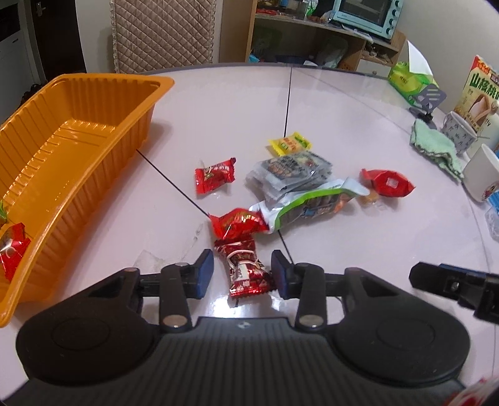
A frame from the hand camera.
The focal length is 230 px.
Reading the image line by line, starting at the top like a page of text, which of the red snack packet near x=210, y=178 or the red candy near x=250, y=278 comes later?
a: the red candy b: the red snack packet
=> a
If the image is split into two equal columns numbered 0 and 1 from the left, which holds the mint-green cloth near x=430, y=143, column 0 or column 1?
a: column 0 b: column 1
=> b
